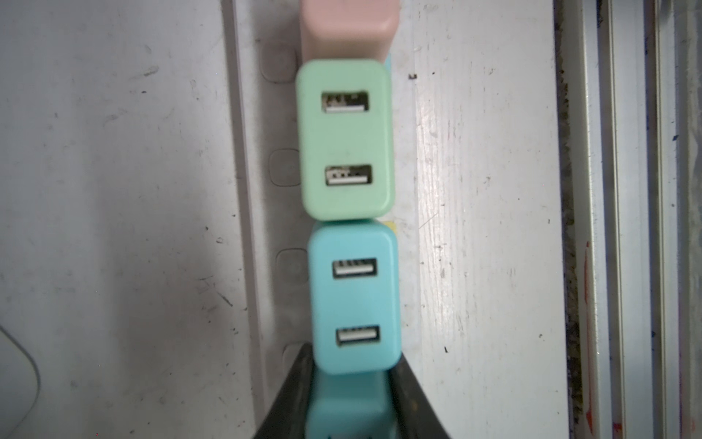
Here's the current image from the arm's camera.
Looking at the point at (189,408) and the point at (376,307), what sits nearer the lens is the point at (376,307).
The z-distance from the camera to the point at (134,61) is 13 cm.
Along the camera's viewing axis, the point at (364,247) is 7 cm out.
